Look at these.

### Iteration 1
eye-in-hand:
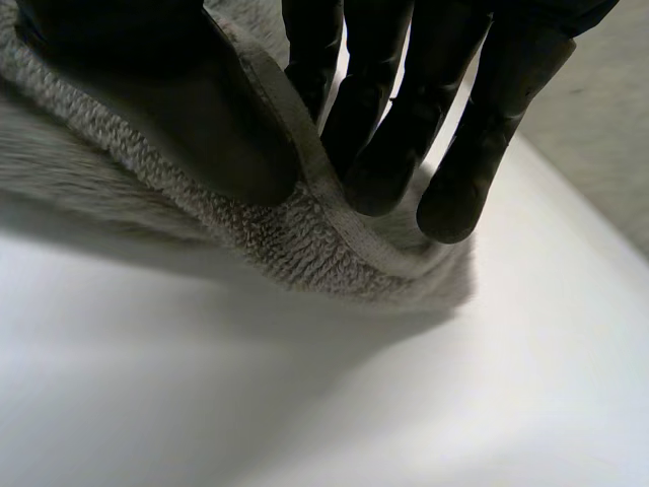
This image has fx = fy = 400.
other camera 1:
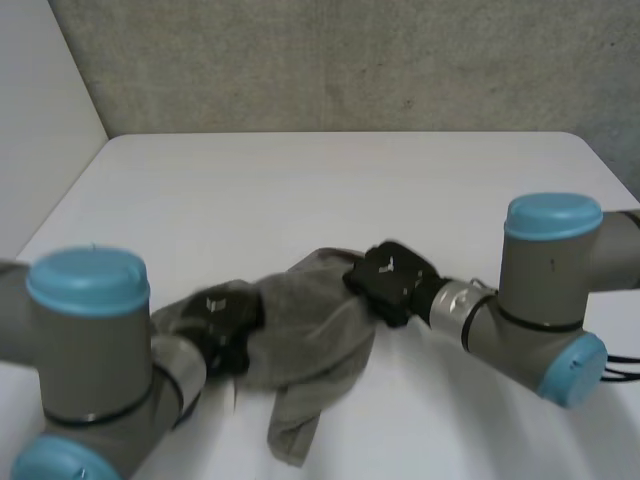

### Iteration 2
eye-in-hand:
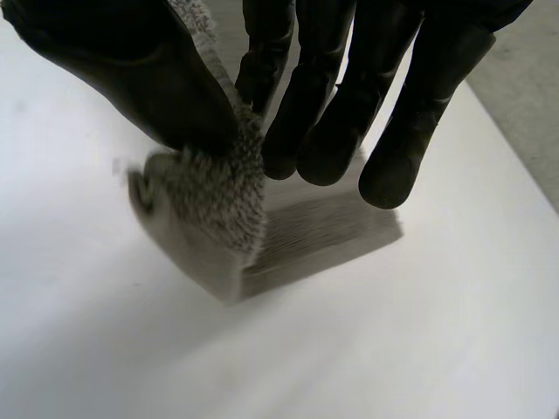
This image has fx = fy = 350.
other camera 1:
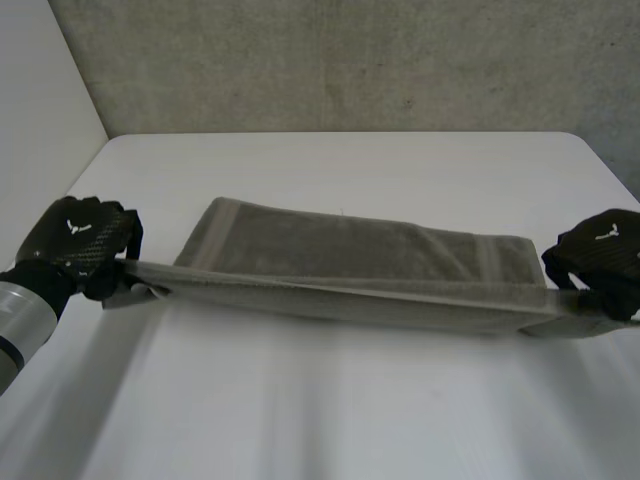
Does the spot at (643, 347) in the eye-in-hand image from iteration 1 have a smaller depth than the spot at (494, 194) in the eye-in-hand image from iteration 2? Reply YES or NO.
YES
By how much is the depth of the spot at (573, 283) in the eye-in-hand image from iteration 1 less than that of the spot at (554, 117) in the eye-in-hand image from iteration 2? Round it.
20 centimeters
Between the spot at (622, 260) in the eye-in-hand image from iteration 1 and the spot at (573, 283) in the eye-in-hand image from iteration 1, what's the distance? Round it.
17 centimeters
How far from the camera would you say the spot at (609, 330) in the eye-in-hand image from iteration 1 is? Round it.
35 centimeters
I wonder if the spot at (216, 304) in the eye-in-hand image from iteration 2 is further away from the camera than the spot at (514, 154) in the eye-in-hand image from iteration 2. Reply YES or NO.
NO
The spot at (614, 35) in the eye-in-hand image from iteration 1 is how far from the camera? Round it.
57 centimeters
